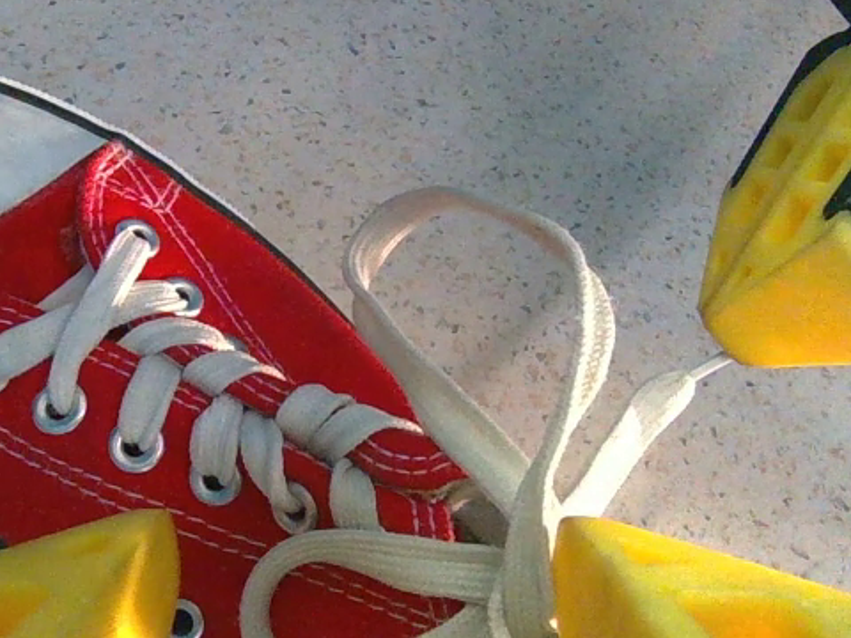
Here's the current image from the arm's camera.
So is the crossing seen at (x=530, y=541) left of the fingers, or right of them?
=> Right.
